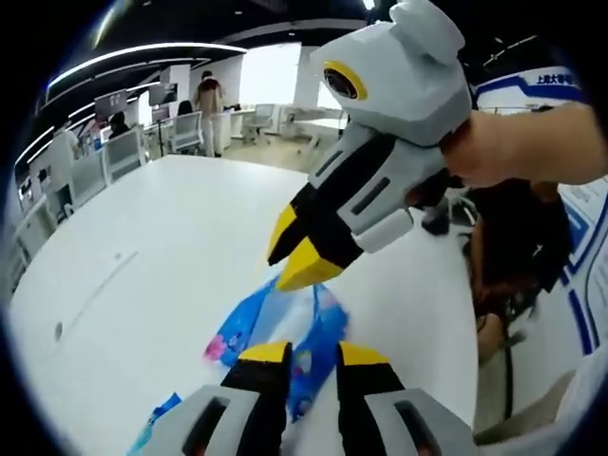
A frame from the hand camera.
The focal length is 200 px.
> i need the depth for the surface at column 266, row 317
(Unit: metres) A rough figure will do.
0.16 m.
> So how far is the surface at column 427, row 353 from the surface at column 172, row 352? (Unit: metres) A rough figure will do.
0.30 m.
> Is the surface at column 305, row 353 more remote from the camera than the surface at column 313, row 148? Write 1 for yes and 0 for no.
0
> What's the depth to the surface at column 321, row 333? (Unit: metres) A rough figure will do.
0.16 m.
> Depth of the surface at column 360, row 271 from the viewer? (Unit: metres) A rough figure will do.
0.29 m.
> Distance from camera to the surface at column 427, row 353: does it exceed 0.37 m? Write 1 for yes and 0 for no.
0
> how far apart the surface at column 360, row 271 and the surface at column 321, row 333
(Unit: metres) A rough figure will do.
0.15 m.
